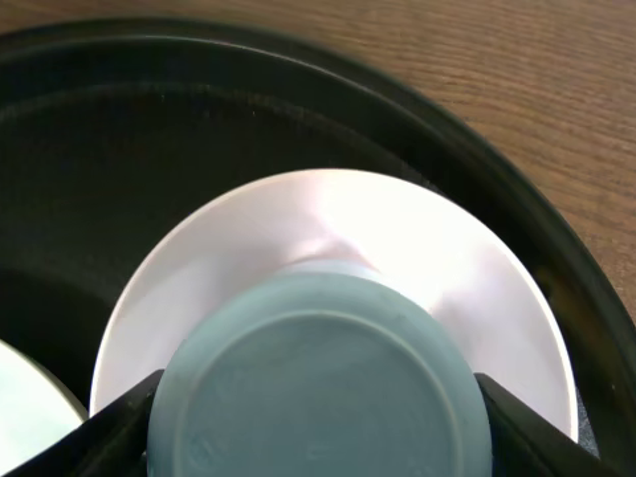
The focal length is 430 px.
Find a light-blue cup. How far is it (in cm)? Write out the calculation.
Position in the image: (319, 384)
Edge pixels: (164, 374), (472, 374)
Size in the image = 472 − 164 = 308 px
Physical size ≈ 5.4 cm
Distance from the camera = focal length × physical size / size in the image = 430 × 5.4 / 308 = 7.5 cm
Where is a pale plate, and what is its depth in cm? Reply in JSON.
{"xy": [325, 213], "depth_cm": 12.2}
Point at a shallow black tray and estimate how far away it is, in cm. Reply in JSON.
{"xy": [78, 127], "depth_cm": 17.0}
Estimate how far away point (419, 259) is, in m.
0.122
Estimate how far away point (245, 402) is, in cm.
7.2
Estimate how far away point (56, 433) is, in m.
0.147
